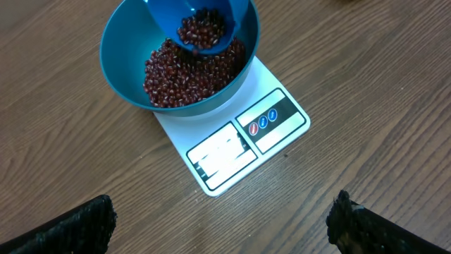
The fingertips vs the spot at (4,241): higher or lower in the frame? higher
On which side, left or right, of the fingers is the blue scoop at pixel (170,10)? left
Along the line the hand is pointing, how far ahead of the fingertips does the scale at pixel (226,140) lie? 169 mm
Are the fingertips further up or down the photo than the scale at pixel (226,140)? down
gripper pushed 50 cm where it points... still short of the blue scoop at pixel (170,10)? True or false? false
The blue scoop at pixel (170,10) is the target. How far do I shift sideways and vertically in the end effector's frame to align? left by 67 mm; up by 78 mm
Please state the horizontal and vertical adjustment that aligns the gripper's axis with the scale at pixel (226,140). right by 1 mm; down by 62 mm
